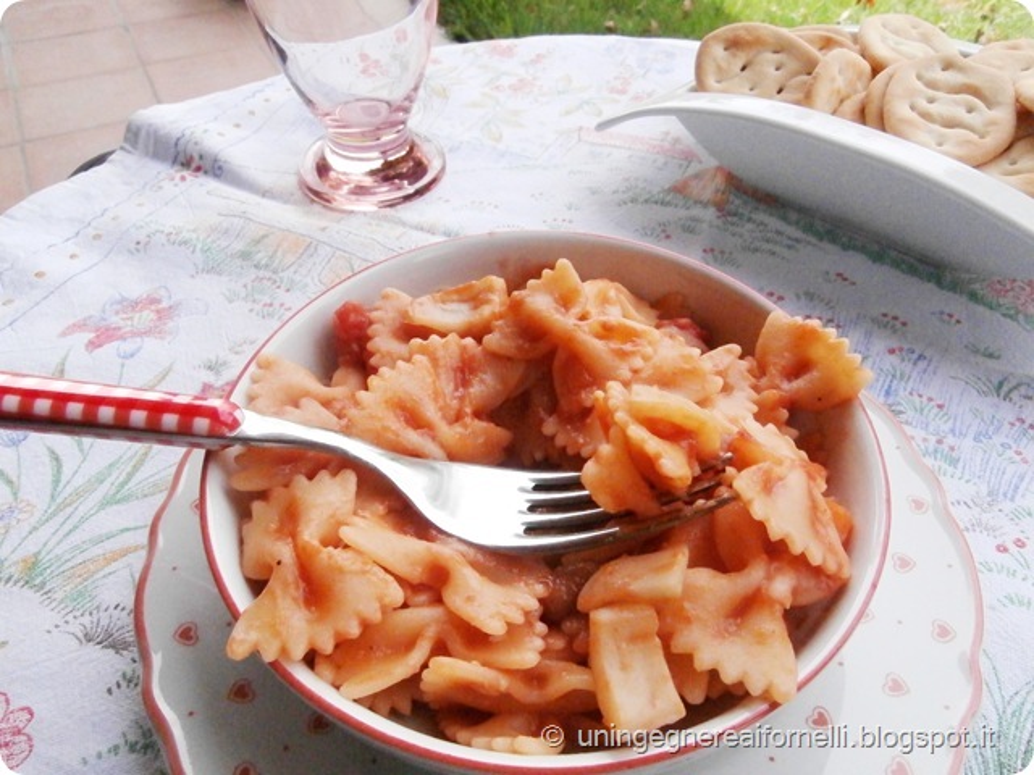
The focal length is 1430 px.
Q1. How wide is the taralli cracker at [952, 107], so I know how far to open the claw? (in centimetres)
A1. 4.5 centimetres

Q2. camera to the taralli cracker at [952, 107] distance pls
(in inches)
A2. 19.1 inches

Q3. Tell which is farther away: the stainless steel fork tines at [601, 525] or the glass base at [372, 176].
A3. the glass base

